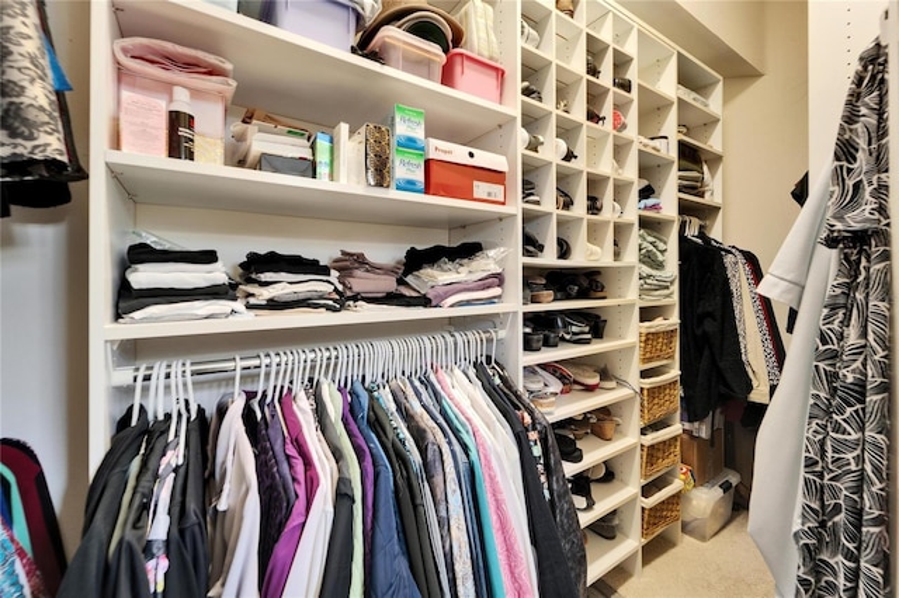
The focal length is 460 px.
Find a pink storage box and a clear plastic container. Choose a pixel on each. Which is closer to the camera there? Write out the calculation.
Pink storage box: at (156, 127), depth: about 91.1 cm
Clear plastic container: at (409, 52), depth: about 120.8 cm
Compare the depths: 91.1 < 120.8
Closer: pink storage box
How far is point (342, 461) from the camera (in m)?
0.928
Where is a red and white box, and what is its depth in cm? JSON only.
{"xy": [464, 173], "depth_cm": 130.2}
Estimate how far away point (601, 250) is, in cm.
174.6
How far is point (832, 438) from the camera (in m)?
0.796
